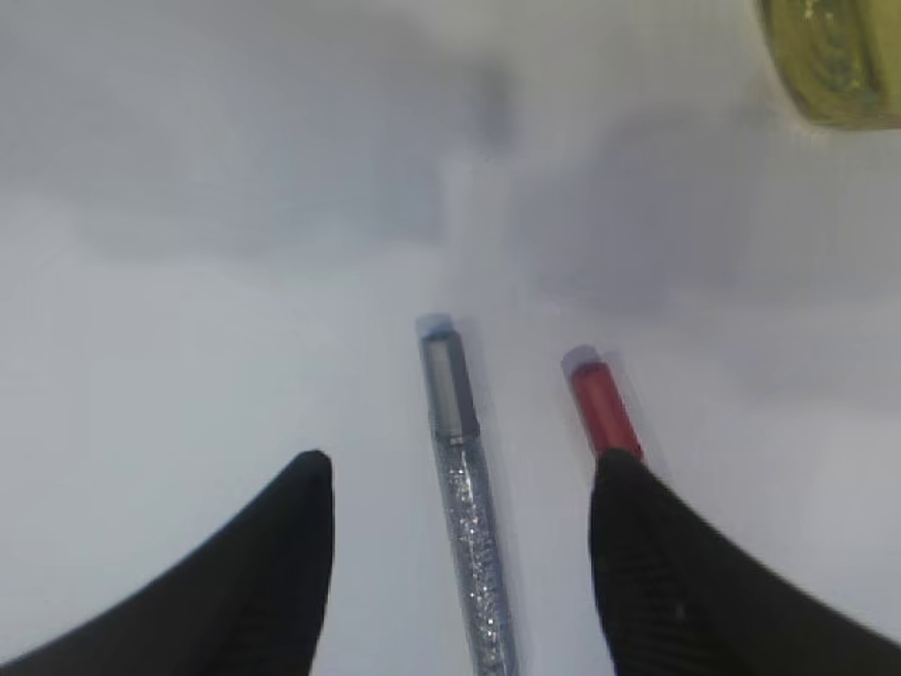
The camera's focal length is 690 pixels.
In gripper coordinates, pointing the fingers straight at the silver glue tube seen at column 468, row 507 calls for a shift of 0.2 cm right and 6.3 cm down.
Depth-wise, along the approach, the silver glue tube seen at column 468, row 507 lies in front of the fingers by 8.2 cm.
